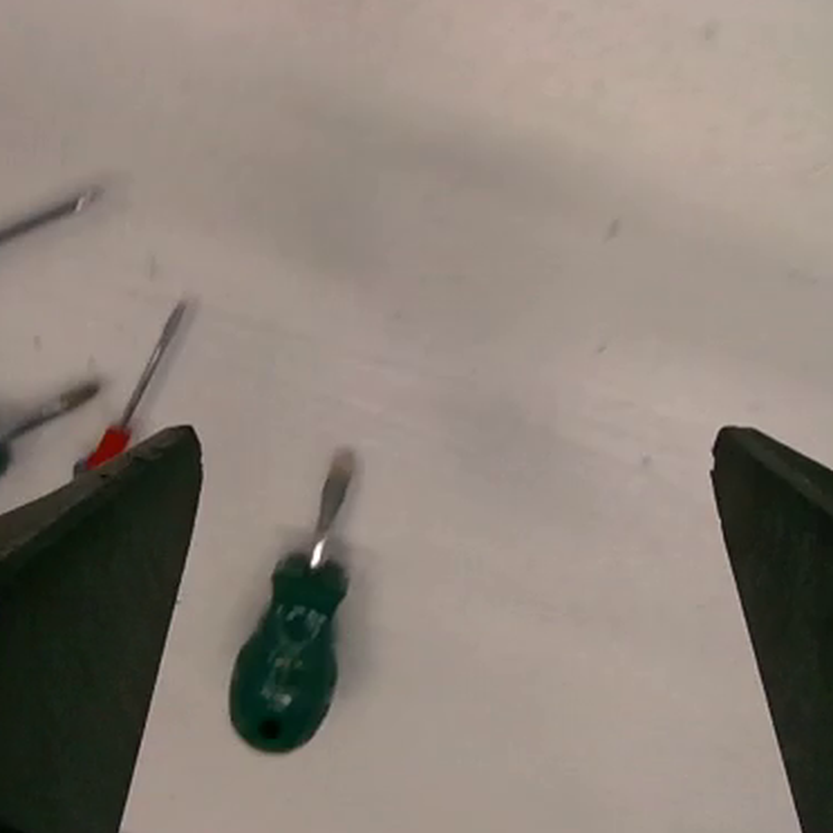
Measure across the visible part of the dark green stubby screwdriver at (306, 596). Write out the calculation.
Real size ≈ 9.7 cm
Opposite edges: (264, 751), (347, 449)
Apparent size = √((347 − 264)² + (751 − 449)²) = 313 px
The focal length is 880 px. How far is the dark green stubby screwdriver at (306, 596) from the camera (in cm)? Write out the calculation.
Distance = focal length × real size ÷ apparent size = 880 × 9.7 ÷ 313 = 27.3 cm
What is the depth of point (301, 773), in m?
0.31
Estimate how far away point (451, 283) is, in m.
0.27
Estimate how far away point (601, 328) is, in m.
0.28
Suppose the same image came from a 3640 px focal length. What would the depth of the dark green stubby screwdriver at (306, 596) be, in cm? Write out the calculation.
Distance = focal length × real size ÷ apparent size = 3640 × 9.7 ÷ 313 = 112.8 cm
